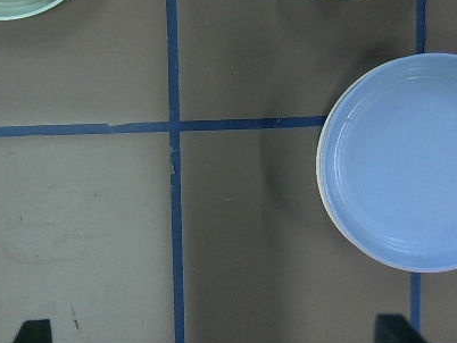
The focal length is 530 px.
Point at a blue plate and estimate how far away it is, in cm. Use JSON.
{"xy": [424, 143], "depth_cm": 51.1}
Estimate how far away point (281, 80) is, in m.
0.511
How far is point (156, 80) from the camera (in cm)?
50.7
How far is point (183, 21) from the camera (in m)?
0.503
